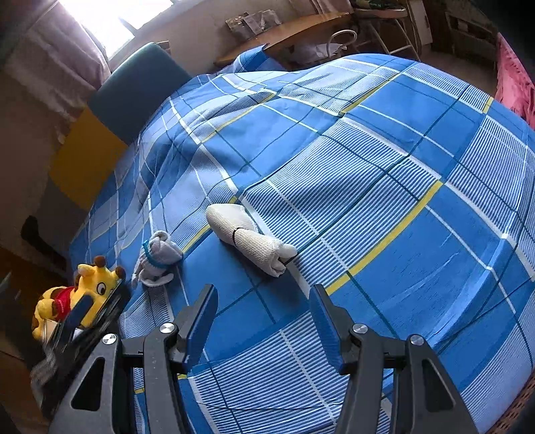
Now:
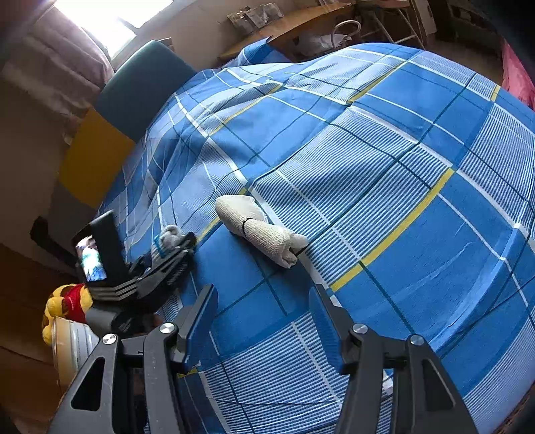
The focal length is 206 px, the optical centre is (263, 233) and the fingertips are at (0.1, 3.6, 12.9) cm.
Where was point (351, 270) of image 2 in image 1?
[339, 279]
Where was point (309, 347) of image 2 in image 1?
[297, 354]
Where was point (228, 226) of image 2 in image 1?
[219, 234]
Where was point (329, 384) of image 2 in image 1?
[317, 390]
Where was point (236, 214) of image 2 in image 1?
[226, 223]
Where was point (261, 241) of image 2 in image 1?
[251, 250]
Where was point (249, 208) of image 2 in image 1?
[239, 217]
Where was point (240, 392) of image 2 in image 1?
[229, 397]
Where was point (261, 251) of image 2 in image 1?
[250, 260]
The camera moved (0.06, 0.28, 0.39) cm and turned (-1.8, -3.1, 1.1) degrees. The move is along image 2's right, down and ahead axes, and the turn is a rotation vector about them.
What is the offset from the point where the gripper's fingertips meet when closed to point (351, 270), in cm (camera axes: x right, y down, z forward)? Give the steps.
In image 1: (339, 279)
Lens distortion: small
Corrected for the turn = (339, 279) rotated by (1.8, 3.1, -1.1) degrees = (352, 272)
Disparity in y = 272 − 270 = 2 px, too small to triangulate
Depth by eye ≈ 15.5 cm
Right of the camera ≈ 7.3 cm
Down from the camera ≈ 3.0 cm
Offset = (right, down, depth) − fingertips = (7.3, 3.0, 15.5) − (0.1, 3.6, 12.9) = (7.2, -0.6, 2.6) cm
Between the fingers? no
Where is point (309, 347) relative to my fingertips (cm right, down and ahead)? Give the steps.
In image 1: (297, 354)
Lens distortion: too large to triangulate
Depth by eye ≈ 14.8 cm
Right of the camera ≈ 3.8 cm
Down from the camera ≈ 9.5 cm
Offset = (right, down, depth) − fingertips = (3.8, 9.5, 14.8) − (0.1, 3.6, 12.9) = (3.7, 5.9, 1.9) cm
Between the fingers? no
